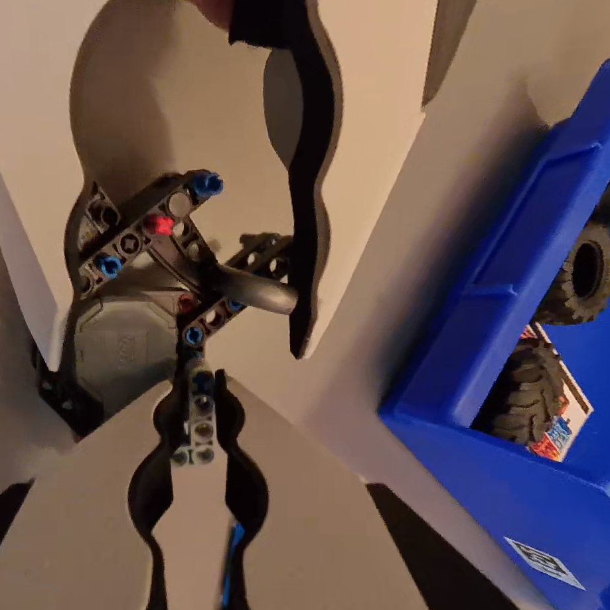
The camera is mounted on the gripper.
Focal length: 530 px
Q: Would the point at 160,253 be farther from the viewpoint than the point at 542,64? Reply YES or NO.
A: NO
Q: need distance the point at 30,487 to the point at 160,253
I need it in cm. Roughly is fine. Tell me briefly.
A: It's about 8 cm.
Q: Let me know the depth of the point at 567,9. I need it in cm. Roughly is fine. Tell me briefly.
A: Close to 34 cm.
Q: Please compute the straight-line distance between the point at 379,591 and the point at 80,575. I need it in cm. Roughly is fine. Tell me briefly.
A: roughly 4 cm
Q: Please report how much more distance separates the camera from the point at 119,22 than from the point at 30,487. I need it in cm. Roughly is fine. Tell me briefly.
A: Something like 11 cm.
